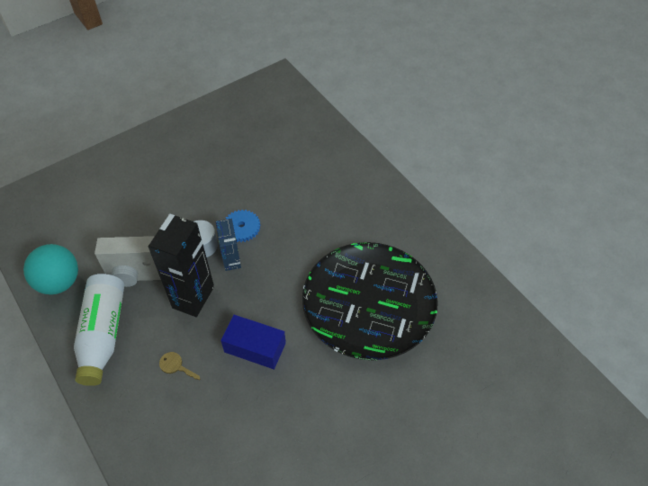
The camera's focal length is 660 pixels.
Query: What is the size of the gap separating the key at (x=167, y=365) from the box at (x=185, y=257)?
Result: 5.6 cm
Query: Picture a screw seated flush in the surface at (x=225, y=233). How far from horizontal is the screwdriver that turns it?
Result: 90 degrees
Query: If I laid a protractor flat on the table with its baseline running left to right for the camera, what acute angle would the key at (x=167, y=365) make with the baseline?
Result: 13 degrees
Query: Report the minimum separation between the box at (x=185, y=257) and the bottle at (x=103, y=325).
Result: 6.2 cm
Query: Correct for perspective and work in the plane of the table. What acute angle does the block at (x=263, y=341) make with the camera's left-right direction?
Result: 20 degrees
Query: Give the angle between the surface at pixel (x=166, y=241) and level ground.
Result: 0 degrees
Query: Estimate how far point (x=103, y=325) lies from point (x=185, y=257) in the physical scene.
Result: 14.4 cm
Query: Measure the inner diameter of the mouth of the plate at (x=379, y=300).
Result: 17.3 cm
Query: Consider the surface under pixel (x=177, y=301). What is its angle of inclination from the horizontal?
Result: 90 degrees
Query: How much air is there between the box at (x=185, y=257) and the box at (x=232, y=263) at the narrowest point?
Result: 2.8 cm
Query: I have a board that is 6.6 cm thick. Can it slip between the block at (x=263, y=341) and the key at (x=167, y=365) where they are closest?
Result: no
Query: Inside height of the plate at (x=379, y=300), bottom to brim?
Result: 1.5 cm
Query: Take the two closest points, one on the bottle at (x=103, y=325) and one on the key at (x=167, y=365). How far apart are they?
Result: 5.7 cm
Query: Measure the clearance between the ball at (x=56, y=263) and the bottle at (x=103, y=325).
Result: 1.9 cm
